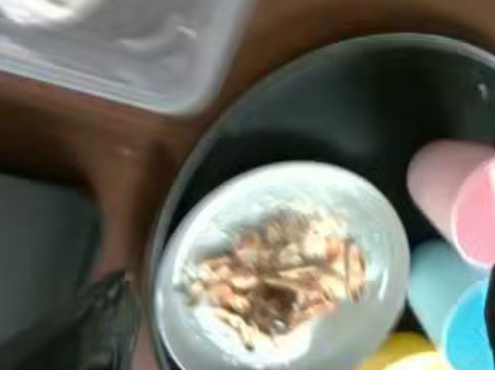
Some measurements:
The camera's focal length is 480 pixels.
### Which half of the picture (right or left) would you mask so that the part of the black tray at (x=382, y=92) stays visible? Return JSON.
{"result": "left"}

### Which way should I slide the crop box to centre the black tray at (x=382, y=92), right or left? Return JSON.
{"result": "right"}

